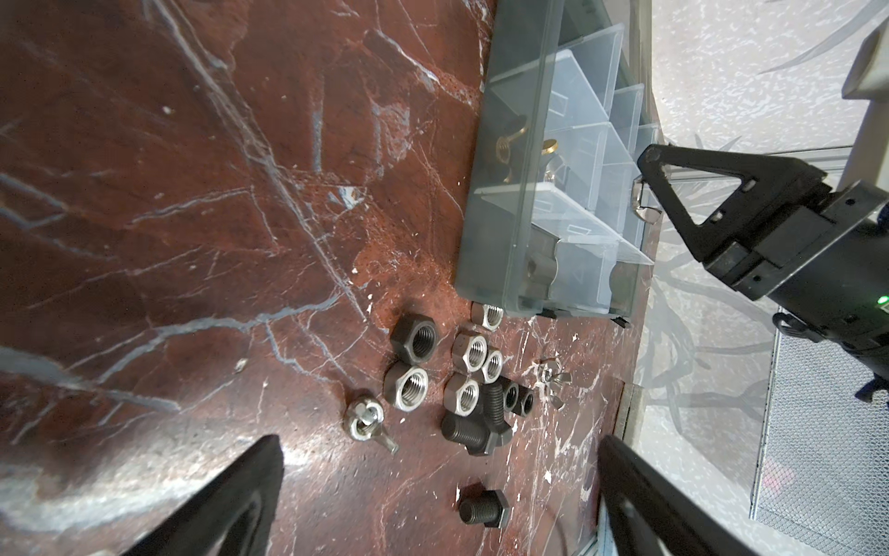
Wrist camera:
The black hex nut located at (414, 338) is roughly 2.6 centimetres across.
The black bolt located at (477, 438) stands 2.3 centimetres high.
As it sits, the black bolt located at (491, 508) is 2.4 centimetres tall.
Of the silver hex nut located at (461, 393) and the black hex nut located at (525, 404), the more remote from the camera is the black hex nut.
